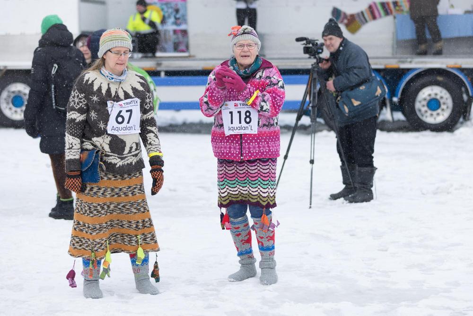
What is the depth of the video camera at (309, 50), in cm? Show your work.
Endpoints: (295, 38), (322, 53)
Real size ≈ 29.6 cm
Size in the image = √((322 - 295)² + (53 - 38)²) = 31 px
Focal length ≈ 1410 px
Distance from the camera = focal length · real size / size in the image = 1410 · 29.6 / 31 = 1346.3 cm
